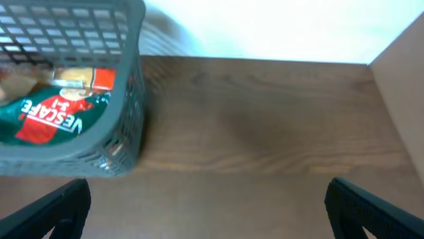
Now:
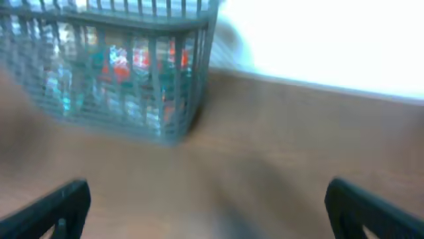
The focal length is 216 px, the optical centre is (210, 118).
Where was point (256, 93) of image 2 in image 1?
[203, 86]
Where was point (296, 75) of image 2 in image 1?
[243, 53]
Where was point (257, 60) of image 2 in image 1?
[200, 43]
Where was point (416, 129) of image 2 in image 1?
[348, 102]
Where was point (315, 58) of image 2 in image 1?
[260, 37]
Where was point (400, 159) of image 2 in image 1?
[330, 140]
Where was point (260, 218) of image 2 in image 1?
[212, 228]
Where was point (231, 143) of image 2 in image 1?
[183, 155]
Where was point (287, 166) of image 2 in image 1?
[234, 171]
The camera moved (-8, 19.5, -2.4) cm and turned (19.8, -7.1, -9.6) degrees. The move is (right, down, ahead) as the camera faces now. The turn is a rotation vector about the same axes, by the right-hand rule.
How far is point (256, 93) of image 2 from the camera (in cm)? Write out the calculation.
Match in image 1: (203, 86)
Lens distortion: small
Without the rotation = (203, 86) rotated by (-19.8, 7.1, 9.6) degrees = (229, 163)
Parallax in y = 163 - 93 = 70 px
Pixels from centre = 163 - 118 = 45 px
Depth = (focal length · move down - pixels from centre · move ahead) / parallax = (216 · 19.5 - 45 · (-2.4)) / 70 = (4212 - (-108)) / 70 = 4320 / 70 = 61.7 cm
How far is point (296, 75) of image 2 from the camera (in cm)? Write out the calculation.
Match in image 1: (243, 53)
Lens distortion: small
Without the rotation = (243, 53) rotated by (-19.8, 7.1, 9.6) degrees = (274, 137)
Parallax in y = 137 - 75 = 62 px
Pixels from centre = 137 - 118 = 19 px
Depth = (focal length · move down - pixels from centre · move ahead) / parallax = (216 · 19.5 - 19 · (-2.4)) / 62 = (4212 - (-45.6)) / 62 = 4257.6 / 62 = 68.7 cm
